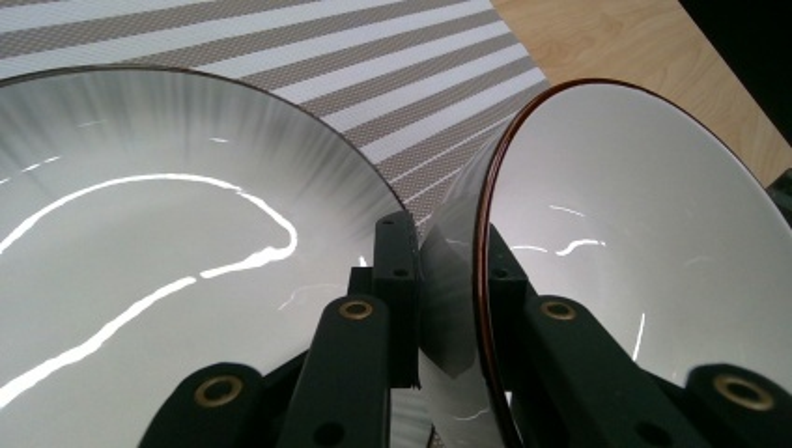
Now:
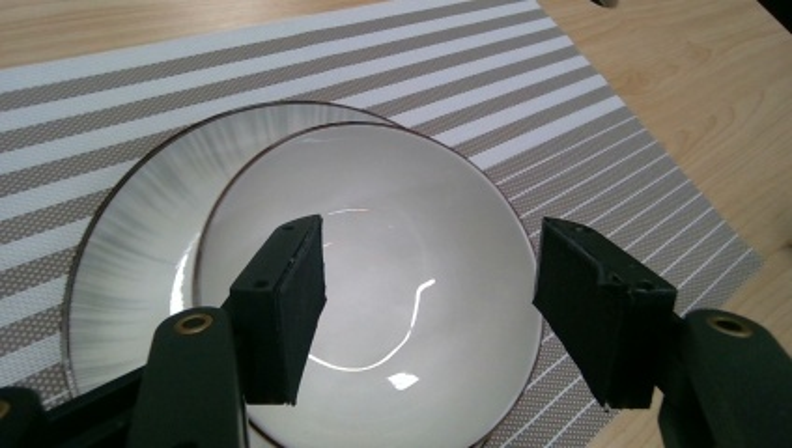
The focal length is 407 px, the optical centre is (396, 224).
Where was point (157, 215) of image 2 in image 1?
out of view
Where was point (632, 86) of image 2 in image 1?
[552, 58]
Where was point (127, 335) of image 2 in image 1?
out of view
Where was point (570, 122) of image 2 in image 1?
[491, 96]
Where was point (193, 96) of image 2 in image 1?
out of view
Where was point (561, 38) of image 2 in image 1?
[480, 0]
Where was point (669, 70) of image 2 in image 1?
[586, 41]
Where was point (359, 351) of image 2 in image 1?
hidden
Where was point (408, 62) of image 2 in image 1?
[303, 19]
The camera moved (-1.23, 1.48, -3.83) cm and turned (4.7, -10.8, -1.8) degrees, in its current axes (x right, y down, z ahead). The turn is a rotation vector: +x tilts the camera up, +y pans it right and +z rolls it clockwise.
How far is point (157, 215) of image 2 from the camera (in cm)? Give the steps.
Match in image 1: out of view, so can't triangulate
Depth by eye ≈ 17.2 cm
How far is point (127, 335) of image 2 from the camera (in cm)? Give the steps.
Match in image 1: out of view, so can't triangulate
Depth by eye ≈ 15.5 cm
